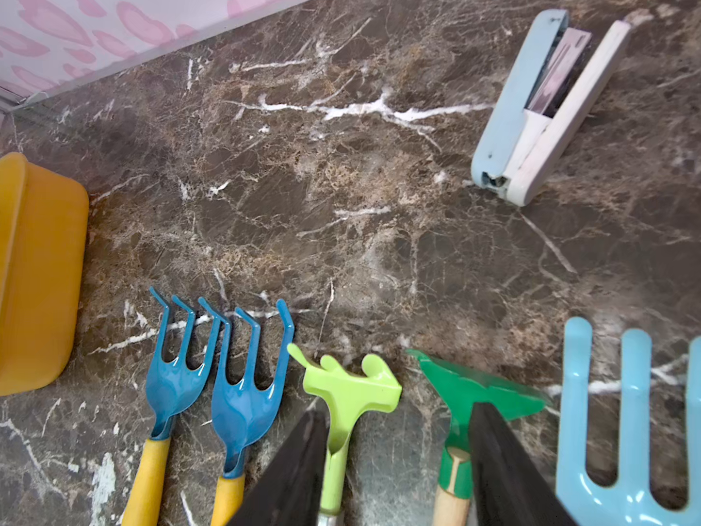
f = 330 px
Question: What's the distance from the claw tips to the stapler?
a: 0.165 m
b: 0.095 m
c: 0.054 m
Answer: a

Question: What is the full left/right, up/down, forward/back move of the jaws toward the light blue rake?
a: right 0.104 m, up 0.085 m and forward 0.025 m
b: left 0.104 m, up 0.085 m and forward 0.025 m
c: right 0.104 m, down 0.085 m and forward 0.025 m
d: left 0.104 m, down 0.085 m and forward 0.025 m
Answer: c

